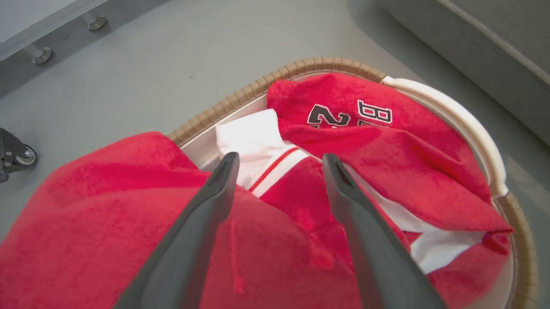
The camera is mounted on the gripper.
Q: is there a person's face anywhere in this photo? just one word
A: no
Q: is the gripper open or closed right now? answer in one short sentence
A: the gripper is open.
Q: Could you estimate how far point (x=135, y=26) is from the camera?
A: about 0.369 metres
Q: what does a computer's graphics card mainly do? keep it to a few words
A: renders images for display
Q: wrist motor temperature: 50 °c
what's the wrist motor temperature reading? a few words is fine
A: 50 °c
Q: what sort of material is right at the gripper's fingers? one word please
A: fabric
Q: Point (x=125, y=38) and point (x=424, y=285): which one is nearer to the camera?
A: point (x=424, y=285)
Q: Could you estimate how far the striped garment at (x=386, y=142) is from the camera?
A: about 0.143 metres
